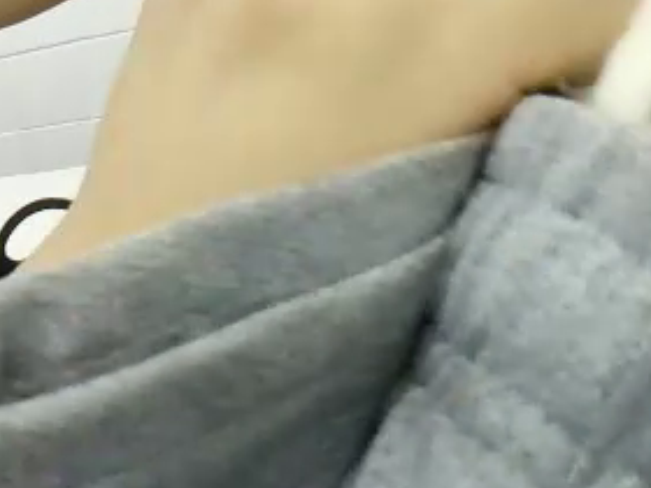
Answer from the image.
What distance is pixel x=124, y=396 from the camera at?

0.08 m

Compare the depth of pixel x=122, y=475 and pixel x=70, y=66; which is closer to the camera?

pixel x=122, y=475

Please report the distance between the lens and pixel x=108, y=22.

1.71 m

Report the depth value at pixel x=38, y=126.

1.84 m

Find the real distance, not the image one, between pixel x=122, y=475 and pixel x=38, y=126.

1.90 m

